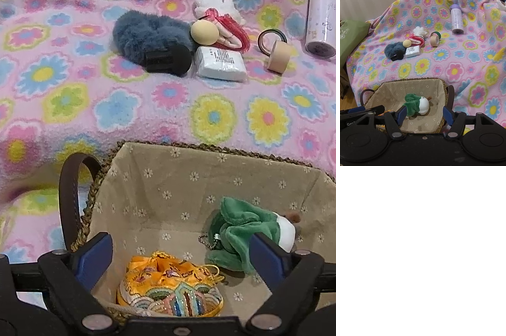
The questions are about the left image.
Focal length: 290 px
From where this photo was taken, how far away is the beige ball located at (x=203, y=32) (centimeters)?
Estimated at 34.1cm.

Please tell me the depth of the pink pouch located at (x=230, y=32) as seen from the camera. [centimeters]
Maybe 36.5cm.

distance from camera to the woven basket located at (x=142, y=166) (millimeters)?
I'd estimate 275mm.

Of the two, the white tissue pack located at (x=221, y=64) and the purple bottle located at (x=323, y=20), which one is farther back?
The more distant is the purple bottle.

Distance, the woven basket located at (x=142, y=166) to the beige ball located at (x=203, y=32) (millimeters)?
About 198mm.

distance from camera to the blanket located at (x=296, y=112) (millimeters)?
I'd say 321mm.

